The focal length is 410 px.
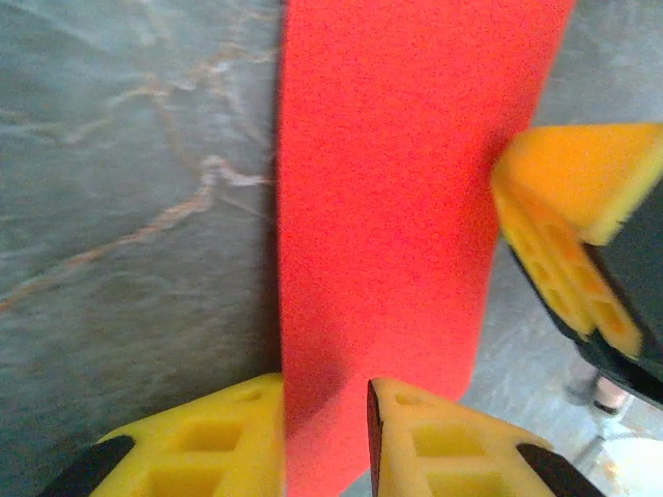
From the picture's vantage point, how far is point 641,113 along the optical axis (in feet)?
0.708

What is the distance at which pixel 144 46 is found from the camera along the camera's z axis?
5.6 centimetres

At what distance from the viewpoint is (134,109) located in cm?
5.8

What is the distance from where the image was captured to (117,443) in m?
0.065

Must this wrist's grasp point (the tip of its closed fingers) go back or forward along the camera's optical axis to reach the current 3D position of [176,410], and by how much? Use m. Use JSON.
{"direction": "back", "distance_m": 0.017}

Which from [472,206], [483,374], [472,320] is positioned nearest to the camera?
[472,206]

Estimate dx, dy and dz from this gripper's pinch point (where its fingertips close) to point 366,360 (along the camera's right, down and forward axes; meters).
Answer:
(0.010, -0.004, 0.020)

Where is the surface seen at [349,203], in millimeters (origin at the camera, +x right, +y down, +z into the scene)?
(5, -10, 91)

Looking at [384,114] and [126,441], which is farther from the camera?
[384,114]

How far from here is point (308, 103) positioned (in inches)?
2.99

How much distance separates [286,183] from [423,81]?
43mm

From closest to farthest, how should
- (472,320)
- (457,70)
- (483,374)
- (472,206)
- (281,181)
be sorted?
(281,181)
(457,70)
(472,206)
(472,320)
(483,374)

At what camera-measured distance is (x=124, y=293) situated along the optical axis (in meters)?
0.065

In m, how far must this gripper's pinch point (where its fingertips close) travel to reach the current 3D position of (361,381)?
0.023

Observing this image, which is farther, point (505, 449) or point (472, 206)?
point (472, 206)

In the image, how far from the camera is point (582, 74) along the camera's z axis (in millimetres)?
152

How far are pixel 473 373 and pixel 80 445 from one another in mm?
153

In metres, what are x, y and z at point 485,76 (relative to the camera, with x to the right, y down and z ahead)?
(0.043, -0.047, 0.109)

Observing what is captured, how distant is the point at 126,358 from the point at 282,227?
0.119 feet

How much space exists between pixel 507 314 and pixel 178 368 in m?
0.149

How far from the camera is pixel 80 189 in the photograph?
0.186 feet

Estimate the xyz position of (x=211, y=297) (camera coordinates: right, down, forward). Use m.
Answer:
(-0.022, 0.009, 0.076)

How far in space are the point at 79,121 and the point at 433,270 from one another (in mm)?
98

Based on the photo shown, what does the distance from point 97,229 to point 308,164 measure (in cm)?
3.9

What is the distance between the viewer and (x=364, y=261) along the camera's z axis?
0.100m

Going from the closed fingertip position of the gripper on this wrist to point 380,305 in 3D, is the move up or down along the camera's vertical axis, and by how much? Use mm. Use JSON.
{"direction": "up", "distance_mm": 19}
